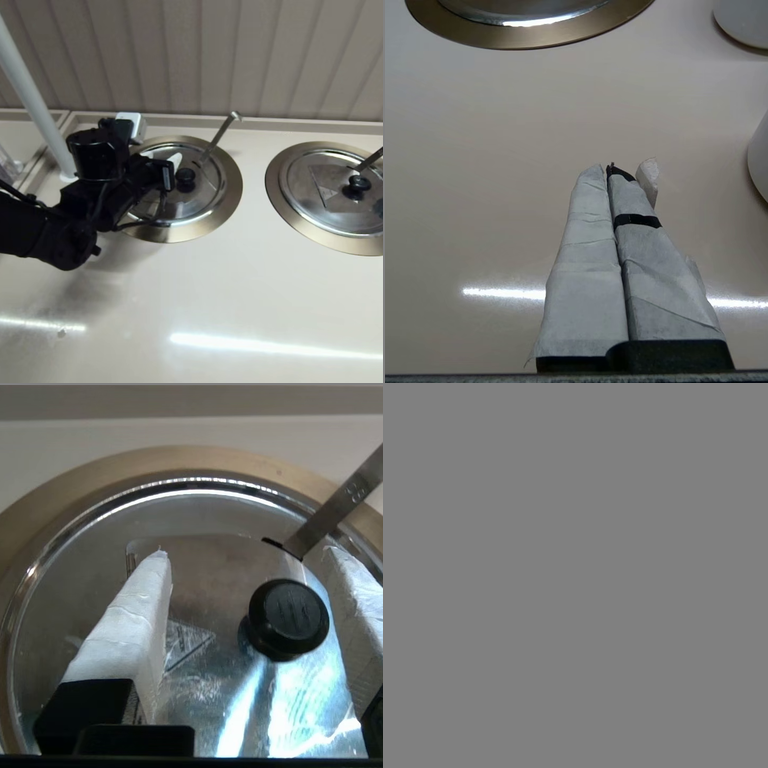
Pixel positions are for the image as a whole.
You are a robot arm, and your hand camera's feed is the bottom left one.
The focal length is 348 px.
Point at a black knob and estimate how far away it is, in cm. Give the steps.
Position in the image: (288, 618)
Endpoints: (247, 636), (322, 600)
Size in pixels = √((322 - 247)² + (636 - 600)²) = 83 px
True size ≈ 4.4 cm
Depth = focal length × true size / size in pixels = 348 × 4.4 / 83 = 18.4 cm
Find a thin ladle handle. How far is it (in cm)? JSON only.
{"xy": [370, 473], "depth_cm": 18.6}
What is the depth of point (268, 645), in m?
0.180
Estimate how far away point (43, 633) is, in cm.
16.9
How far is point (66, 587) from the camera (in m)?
0.184
